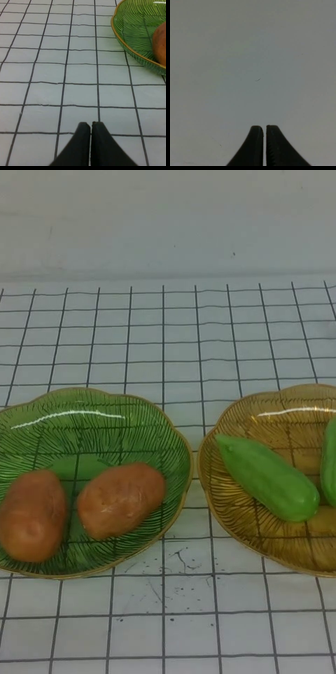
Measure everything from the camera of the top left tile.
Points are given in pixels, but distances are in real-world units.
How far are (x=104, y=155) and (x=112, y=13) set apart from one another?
0.394 m

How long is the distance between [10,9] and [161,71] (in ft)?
1.052

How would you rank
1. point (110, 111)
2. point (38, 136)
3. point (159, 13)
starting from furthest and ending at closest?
point (159, 13) > point (110, 111) > point (38, 136)

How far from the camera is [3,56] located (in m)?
0.324

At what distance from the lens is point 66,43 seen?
0.352 metres

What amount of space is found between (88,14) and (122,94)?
0.708 ft

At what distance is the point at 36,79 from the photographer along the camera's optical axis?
292 millimetres

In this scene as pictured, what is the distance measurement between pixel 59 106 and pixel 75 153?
0.180 meters

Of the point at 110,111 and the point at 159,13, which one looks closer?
the point at 110,111

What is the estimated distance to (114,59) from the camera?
1.071 feet

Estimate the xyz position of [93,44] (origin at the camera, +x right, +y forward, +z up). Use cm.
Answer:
(1.7, 35.2, 6.5)

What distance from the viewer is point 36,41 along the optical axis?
0.353m

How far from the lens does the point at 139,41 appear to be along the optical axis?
0.356 m

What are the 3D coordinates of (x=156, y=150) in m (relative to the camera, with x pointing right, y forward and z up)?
(0.079, 0.222, -0.073)

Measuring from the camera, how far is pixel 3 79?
0.291m

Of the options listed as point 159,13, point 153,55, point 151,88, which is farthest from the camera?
point 159,13

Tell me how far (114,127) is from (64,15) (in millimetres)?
265

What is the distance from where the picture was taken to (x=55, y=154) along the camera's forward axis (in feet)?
0.712

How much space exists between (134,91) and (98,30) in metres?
0.157

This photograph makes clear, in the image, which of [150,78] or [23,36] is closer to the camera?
[150,78]

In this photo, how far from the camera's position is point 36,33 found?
1.211 feet

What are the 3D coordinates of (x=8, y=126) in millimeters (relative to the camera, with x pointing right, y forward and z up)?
(-85, 239, -50)

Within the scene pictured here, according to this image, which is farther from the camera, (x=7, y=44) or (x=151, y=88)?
(x=7, y=44)
